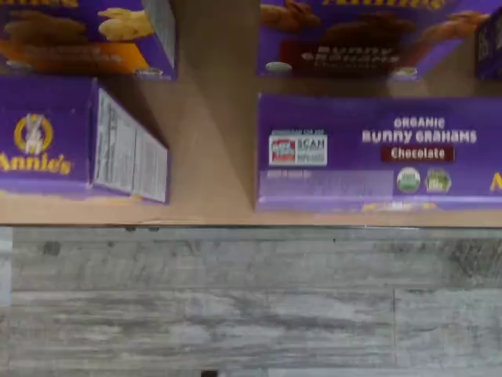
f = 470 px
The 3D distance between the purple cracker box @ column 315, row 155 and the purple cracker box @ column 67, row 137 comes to 10.4 centimeters.
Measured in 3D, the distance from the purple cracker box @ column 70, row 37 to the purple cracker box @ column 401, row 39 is 21.6 centimeters.
